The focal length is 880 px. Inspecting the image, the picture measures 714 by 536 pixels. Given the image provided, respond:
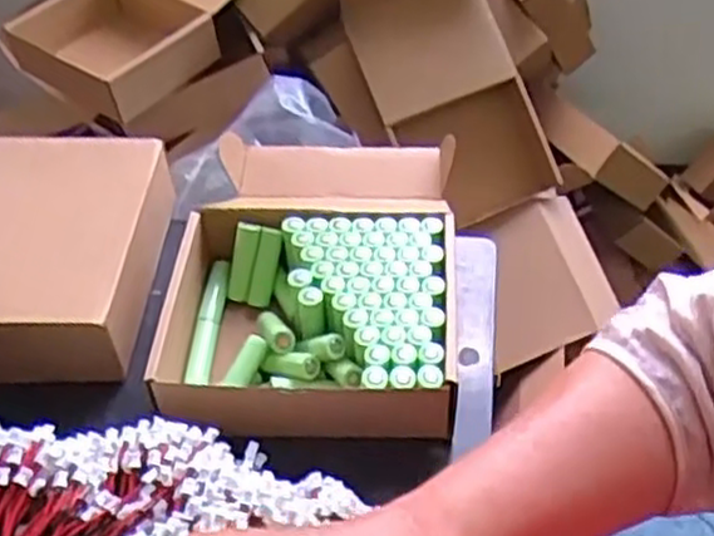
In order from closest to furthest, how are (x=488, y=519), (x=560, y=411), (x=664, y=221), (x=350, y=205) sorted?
1. (x=488, y=519)
2. (x=560, y=411)
3. (x=350, y=205)
4. (x=664, y=221)

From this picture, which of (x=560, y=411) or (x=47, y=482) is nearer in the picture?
(x=560, y=411)

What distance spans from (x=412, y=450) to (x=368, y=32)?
0.63 metres

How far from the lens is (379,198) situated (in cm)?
69.0

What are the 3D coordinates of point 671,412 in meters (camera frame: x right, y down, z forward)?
(0.131, 0.060, 0.360)

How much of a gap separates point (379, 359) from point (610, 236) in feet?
2.45

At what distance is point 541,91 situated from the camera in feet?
3.71

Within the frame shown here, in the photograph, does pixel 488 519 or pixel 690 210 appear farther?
pixel 690 210

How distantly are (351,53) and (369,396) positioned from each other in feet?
2.21

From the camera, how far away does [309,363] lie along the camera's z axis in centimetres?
49.6

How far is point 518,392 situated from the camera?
0.90 m

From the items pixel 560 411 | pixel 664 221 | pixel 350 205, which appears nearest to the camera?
pixel 560 411

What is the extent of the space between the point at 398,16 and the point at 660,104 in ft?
1.77

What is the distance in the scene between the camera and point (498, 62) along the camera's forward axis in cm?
111.2

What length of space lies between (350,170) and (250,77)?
0.27 metres

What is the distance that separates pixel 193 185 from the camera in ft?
2.68

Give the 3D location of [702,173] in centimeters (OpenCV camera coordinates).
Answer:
(58.2, -15.8, 142.9)

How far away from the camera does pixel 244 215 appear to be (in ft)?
1.86

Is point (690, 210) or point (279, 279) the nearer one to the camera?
point (279, 279)

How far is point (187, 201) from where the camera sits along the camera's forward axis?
31.84 inches

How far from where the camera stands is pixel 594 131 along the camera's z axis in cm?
123.5

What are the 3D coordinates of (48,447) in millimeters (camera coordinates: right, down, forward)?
(-145, 84, 436)

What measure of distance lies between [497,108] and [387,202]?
0.37 m
